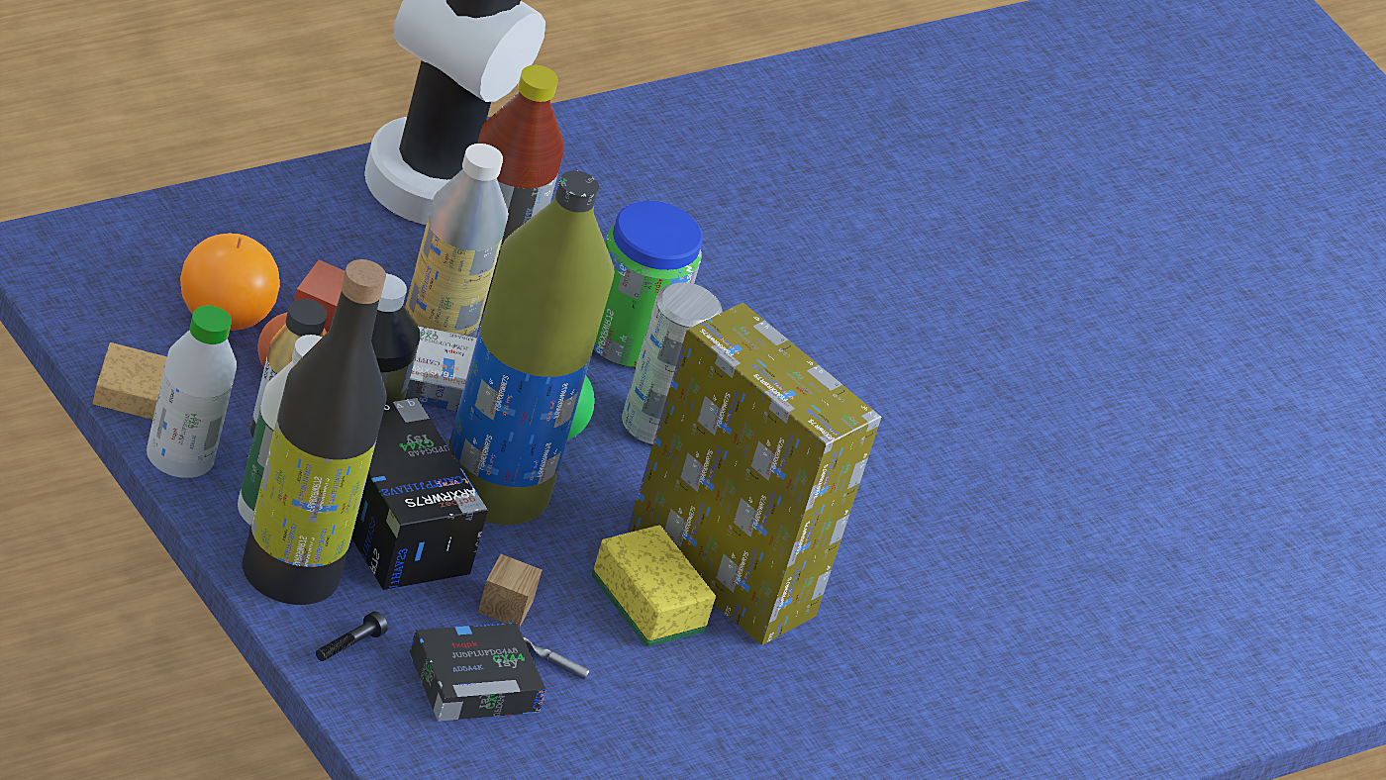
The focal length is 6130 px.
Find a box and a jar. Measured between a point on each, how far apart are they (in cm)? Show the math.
Box: at (477, 671), depth ≈ 459.1 cm
Jar: at (643, 269), depth ≈ 486.9 cm
Difference across the image ≈ 33.0 cm
Depth difference = 486.9 - 459.1 = 27.8 cm
Straight-line distance = sqrt(difference across the image^2 + depth difference^2) = sqrt(33.0^2 + 27.8^2) = 43.1 cm
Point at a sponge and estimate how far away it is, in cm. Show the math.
Pixel: (653, 585)
Opposite edges: (616, 536), (691, 635)
Apparent span = sqrt((691 - 616)^2 + (635 - 536)^2) = 124 px
True span ≈ 9.6 cm
Distance from the camera = focal length * true span / apparent span = 6130 * 9.6 / 124 = 474.6 cm
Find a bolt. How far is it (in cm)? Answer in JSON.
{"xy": [368, 628], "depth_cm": 461.8}
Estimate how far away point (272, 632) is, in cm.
461.1
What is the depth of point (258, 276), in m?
4.820
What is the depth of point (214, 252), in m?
4.821
